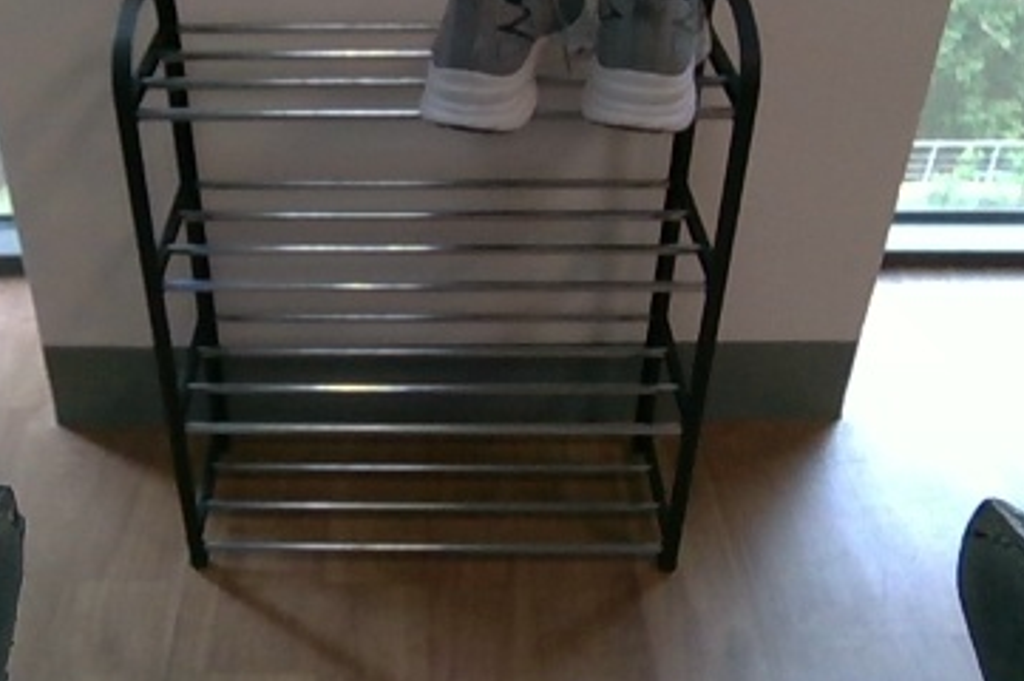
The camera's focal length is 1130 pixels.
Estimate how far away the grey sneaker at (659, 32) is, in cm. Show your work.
Real size ≈ 7.3 cm
Opposite edges: (598, 28), (700, 35)
Size in pixels = √((700 − 598)² + (35 − 28)²) = 102 px
Depth = focal length × real size / size in pixels = 1130 × 7.3 / 102 = 80.9 cm
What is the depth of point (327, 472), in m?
1.19
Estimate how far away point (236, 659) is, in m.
1.00
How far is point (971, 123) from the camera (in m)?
1.50
